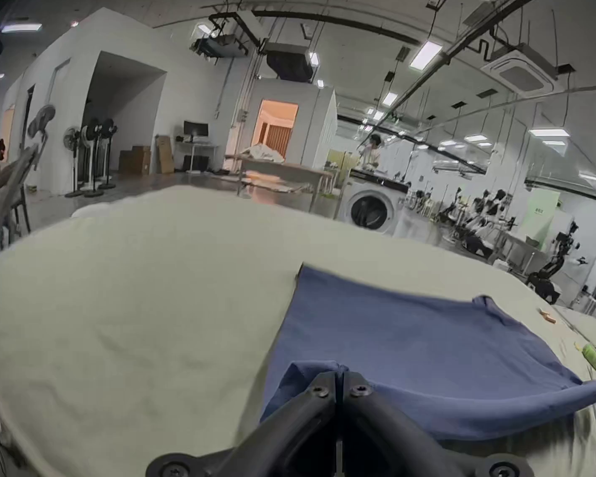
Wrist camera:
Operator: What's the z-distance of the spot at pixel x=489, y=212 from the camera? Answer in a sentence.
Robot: The spot at pixel x=489, y=212 is at a depth of 3.98 metres.
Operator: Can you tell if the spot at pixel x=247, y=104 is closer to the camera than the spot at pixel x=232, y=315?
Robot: no
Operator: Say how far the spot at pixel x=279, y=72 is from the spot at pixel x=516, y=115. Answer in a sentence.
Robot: The 3D distance between the spot at pixel x=279, y=72 and the spot at pixel x=516, y=115 comes to 7.14 metres.
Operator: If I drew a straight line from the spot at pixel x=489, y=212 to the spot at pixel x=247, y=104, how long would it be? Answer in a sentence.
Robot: In the real scene, the spot at pixel x=489, y=212 and the spot at pixel x=247, y=104 are separated by 7.03 metres, point to point.
